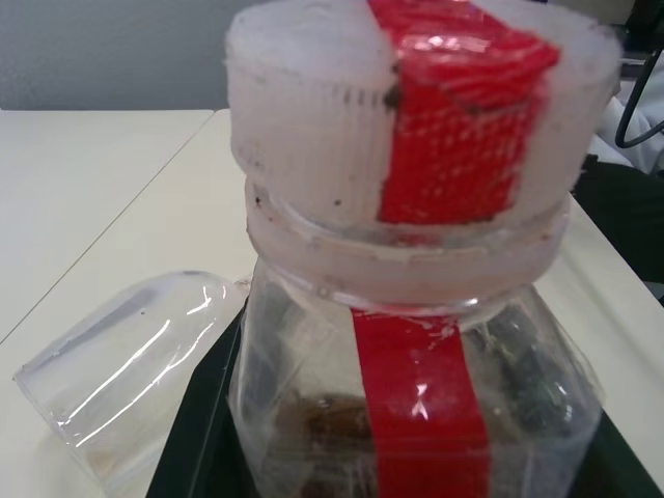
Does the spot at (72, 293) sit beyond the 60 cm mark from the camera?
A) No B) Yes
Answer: A)
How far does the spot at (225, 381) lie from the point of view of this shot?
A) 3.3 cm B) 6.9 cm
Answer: B)
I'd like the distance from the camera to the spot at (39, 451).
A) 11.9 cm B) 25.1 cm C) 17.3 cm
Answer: C)
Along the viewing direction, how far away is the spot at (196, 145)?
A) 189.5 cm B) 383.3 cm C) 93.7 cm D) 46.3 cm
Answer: D)
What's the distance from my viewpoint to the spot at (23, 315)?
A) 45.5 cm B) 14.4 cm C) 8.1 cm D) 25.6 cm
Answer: D)
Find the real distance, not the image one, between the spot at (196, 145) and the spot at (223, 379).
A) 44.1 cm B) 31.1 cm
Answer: A)
